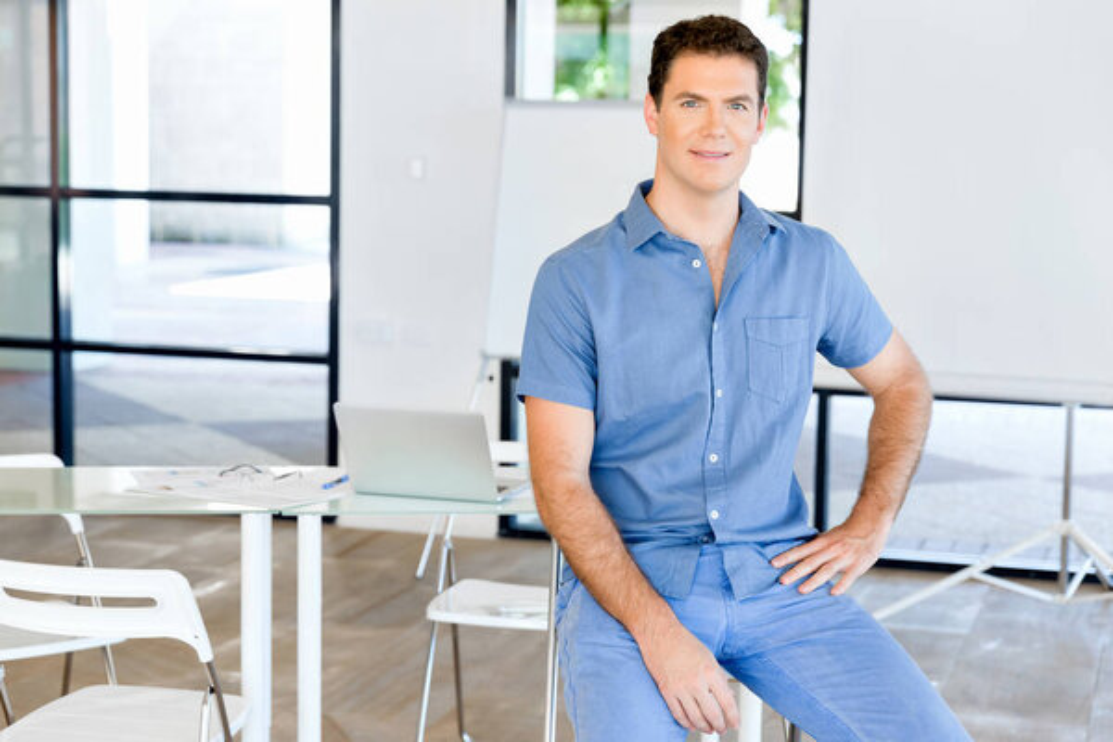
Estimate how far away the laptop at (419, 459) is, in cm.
284.8
